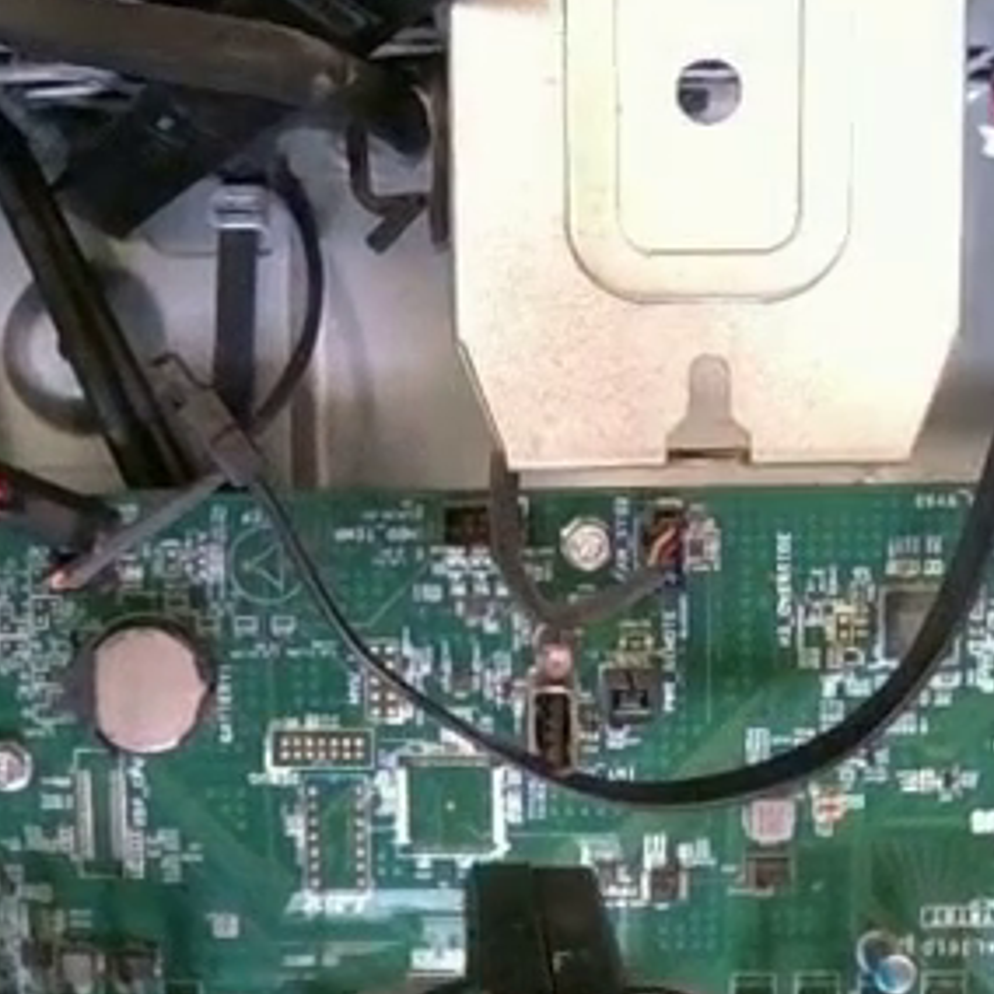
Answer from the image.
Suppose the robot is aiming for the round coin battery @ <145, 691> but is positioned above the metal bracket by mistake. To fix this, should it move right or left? left
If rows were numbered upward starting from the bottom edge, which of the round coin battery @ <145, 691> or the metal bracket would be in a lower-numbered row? the round coin battery
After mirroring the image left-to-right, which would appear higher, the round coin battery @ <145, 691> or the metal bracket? the metal bracket
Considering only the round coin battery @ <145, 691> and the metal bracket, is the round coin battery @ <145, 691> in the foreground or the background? the background
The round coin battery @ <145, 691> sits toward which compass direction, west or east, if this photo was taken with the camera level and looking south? east
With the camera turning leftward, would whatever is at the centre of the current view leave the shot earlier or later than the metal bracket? later
